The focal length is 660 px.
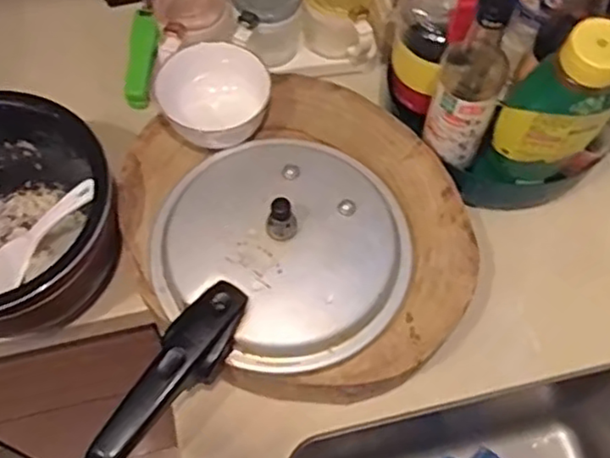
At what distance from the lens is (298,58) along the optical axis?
2.802 ft

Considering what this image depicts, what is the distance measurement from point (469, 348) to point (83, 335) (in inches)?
16.22

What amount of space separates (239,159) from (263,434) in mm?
271

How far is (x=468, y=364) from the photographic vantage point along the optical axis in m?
0.684

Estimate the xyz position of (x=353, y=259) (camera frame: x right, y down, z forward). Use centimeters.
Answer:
(4.5, 2.8, 59.7)

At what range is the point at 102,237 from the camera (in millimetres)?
605

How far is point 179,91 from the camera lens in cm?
68.8

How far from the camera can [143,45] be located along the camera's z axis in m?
0.811

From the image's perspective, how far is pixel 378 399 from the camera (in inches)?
25.93

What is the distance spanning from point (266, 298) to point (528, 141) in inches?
11.69

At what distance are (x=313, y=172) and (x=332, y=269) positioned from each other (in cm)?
10.9

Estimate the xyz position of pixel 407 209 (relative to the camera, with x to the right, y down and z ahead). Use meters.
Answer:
(0.104, -0.020, 0.669)

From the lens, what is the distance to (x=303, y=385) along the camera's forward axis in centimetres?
58.1

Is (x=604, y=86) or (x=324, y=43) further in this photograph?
(x=324, y=43)

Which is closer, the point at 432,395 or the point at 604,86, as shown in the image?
the point at 604,86

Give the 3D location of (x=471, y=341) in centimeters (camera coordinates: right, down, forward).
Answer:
(17.8, 12.0, 69.6)

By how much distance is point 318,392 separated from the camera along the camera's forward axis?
592 mm

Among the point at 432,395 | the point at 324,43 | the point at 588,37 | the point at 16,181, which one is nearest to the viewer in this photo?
the point at 588,37

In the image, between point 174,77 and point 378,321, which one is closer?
point 378,321

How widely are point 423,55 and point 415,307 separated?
10.73 inches

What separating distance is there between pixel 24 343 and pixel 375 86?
0.522 m

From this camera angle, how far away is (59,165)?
699mm

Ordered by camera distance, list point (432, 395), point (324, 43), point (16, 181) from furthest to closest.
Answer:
point (324, 43), point (16, 181), point (432, 395)
